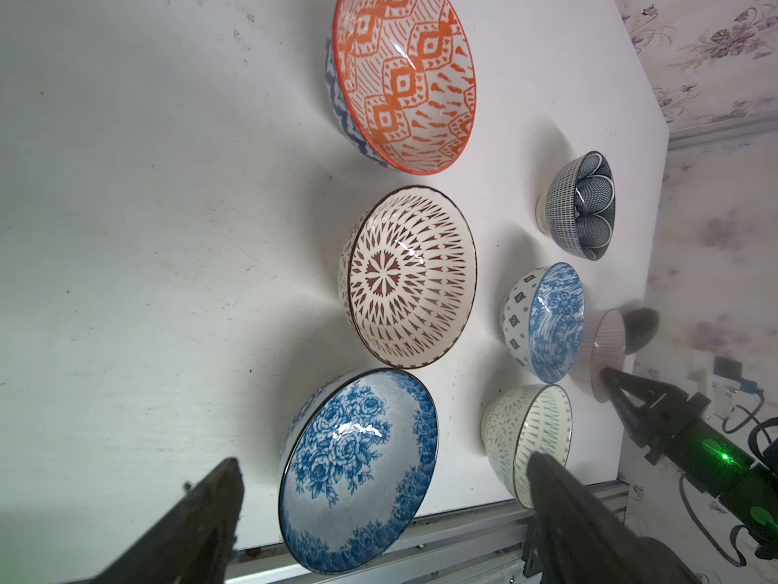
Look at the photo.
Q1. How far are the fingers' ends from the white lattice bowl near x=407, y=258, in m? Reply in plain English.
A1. 0.186 m away.

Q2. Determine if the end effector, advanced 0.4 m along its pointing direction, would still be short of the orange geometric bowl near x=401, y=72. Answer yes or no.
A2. no

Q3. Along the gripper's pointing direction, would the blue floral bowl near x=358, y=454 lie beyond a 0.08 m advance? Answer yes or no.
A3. yes

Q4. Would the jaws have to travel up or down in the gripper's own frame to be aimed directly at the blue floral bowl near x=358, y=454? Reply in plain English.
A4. In the gripper frame, the vertical direction toward the blue floral bowl near x=358, y=454 is down.

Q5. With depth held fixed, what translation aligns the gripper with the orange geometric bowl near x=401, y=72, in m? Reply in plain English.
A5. 0.009 m to the right and 0.107 m up to line up with the orange geometric bowl near x=401, y=72.

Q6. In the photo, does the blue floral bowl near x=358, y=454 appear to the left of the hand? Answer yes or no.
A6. yes

